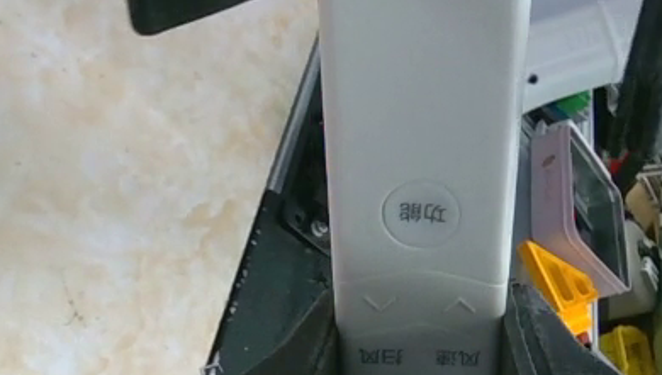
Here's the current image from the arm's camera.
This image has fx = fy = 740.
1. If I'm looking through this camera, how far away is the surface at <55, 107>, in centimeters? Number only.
45.1
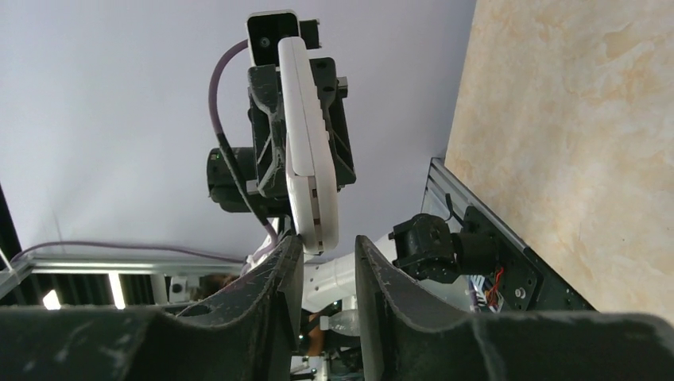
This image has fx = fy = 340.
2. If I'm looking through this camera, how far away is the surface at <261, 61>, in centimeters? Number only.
28.5
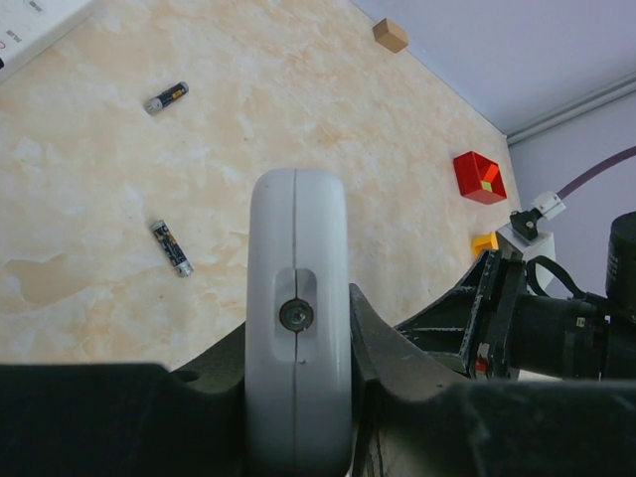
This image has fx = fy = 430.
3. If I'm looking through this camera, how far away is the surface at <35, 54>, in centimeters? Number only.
26.8
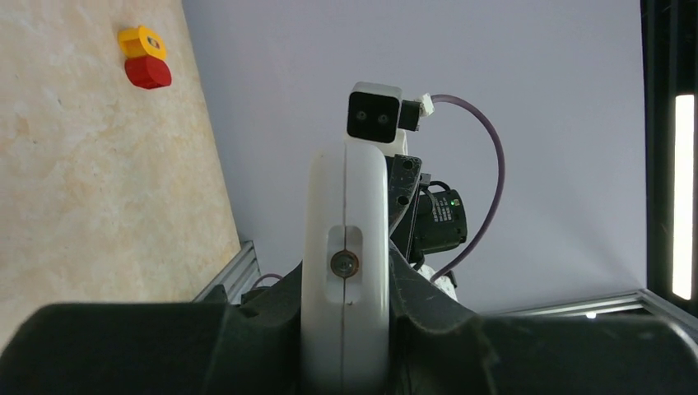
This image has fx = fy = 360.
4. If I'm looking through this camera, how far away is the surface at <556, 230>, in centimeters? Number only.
84.5
